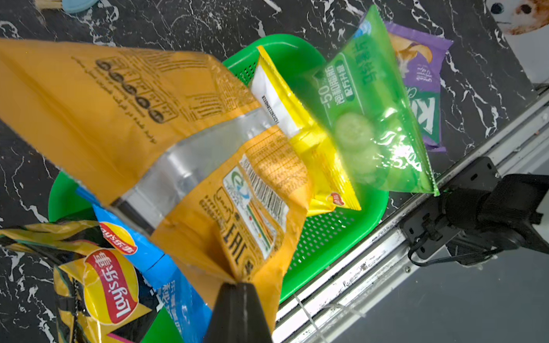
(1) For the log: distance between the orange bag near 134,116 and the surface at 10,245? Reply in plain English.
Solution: Straight-line distance, the orange bag near 134,116 to the surface at 10,245: 0.196 meters.
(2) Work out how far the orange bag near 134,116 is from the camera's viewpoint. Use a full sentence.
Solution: The z-distance from the camera to the orange bag near 134,116 is 0.073 meters.
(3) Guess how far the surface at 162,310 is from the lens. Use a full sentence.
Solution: The distance between the lens and the surface at 162,310 is 0.318 meters.
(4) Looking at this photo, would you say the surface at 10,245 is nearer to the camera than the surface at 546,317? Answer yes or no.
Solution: Yes.
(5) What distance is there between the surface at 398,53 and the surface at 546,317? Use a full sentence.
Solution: As the crow flies, the surface at 398,53 to the surface at 546,317 is 0.512 meters.
